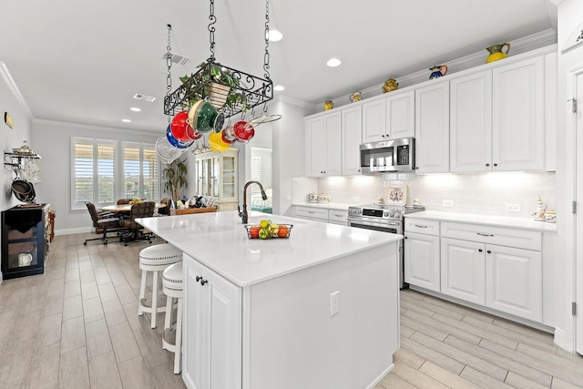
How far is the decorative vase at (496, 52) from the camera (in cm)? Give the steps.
Edges: (485, 63), (509, 42)
Physical size: about 32.2 cm
Size in pixels = sqrt((509 - 485)^2 + (63 - 42)^2) = 32 px
Focal length: about 280 px
Distance = focal length * physical size / size in pixels = 280 * 32.2 / 32 = 281.8 cm
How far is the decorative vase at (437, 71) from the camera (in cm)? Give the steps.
Edges: (430, 73), (447, 69)
Physical size: about 22.1 cm
Size in pixels = sqrt((447 - 430)^2 + (73 - 69)^2) = 17 px
Distance = focal length * physical size / size in pixels = 280 * 22.1 / 17 = 364.0 cm
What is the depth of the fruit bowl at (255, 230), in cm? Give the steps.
Edges: (245, 228), (293, 226)
Physical size: about 34.2 cm
Size in pixels = sqrt((293 - 245)^2 + (228 - 226)^2) = 48 px
Distance = focal length * physical size / size in pixels = 280 * 34.2 / 48 = 199.5 cm
